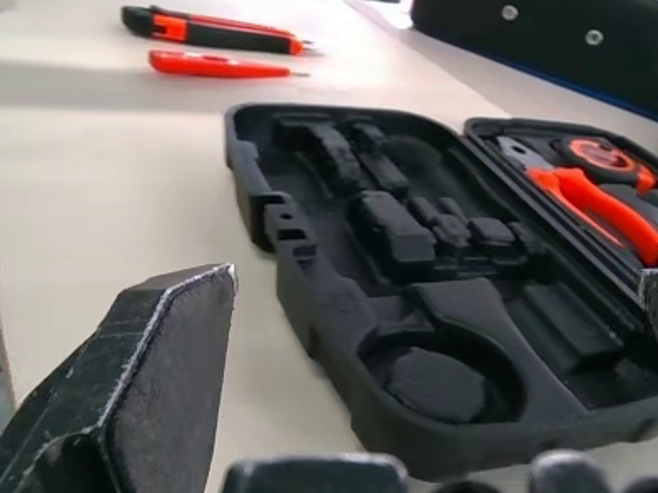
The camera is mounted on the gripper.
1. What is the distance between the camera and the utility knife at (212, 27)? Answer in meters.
0.509 m.
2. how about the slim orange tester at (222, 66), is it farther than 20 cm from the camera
Yes.
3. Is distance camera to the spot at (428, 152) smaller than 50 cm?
Yes.
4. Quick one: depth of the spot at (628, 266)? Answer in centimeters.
27.1 cm.
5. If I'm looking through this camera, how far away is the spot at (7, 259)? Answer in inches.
10.0 in.
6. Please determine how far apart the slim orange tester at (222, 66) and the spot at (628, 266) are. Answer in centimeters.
30.7 cm.
